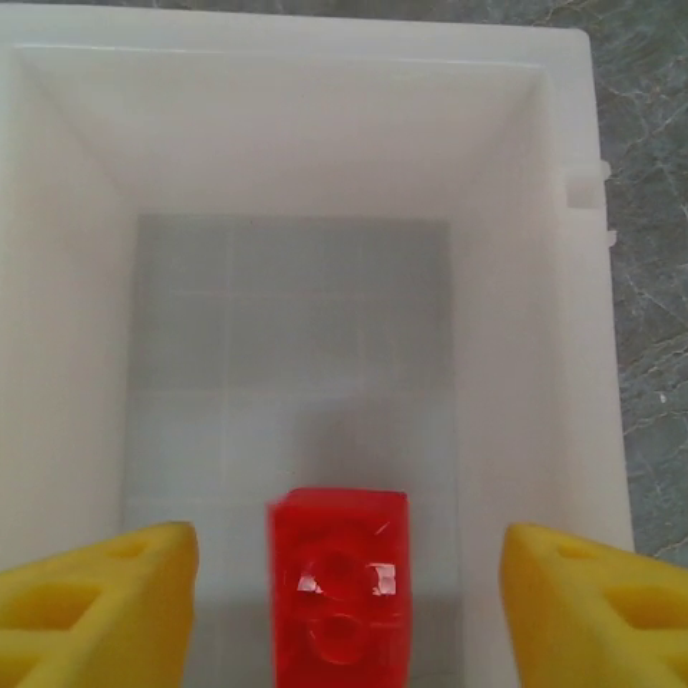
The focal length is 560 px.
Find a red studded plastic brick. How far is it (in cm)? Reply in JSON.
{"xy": [338, 541], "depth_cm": 12.6}
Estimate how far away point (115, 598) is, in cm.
6.6
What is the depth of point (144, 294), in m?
0.170
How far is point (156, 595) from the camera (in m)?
0.075
